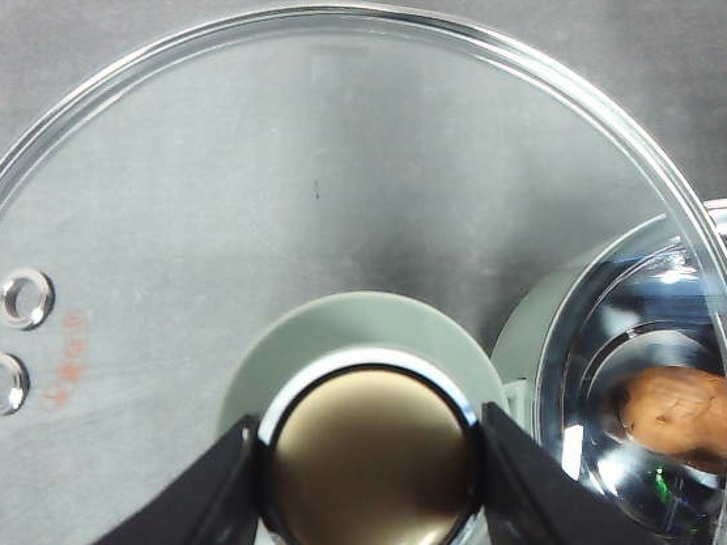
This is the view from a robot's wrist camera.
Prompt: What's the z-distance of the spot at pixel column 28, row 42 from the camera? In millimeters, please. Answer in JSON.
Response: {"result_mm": 514}

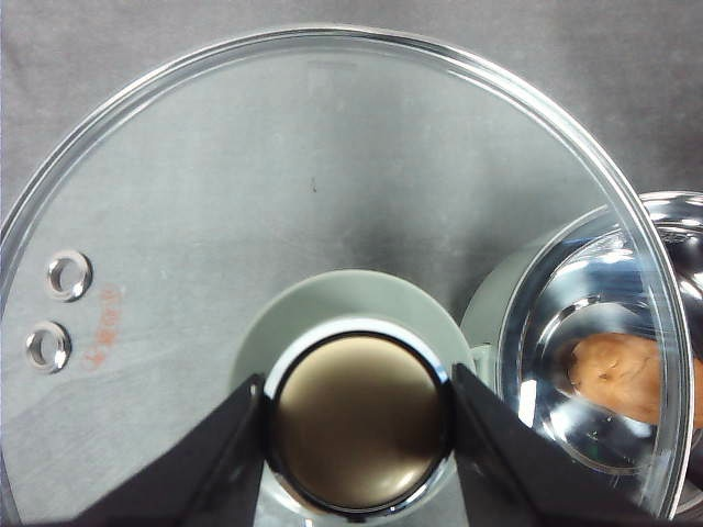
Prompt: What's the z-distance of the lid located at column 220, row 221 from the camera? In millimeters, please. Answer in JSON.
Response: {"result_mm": 463}

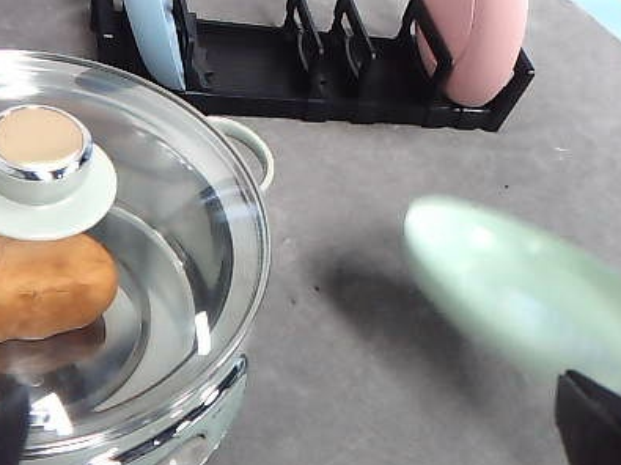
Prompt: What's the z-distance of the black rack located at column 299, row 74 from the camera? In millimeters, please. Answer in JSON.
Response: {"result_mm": 706}

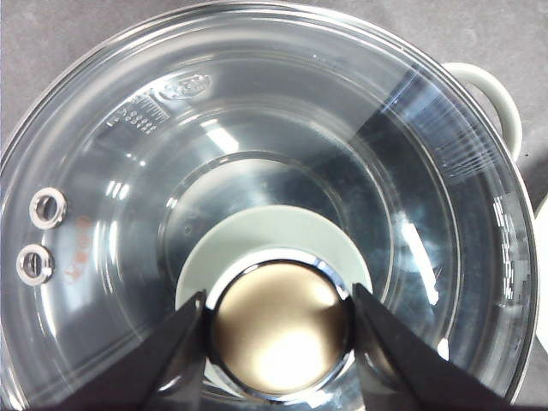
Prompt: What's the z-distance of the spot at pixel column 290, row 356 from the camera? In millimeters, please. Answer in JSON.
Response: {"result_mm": 110}

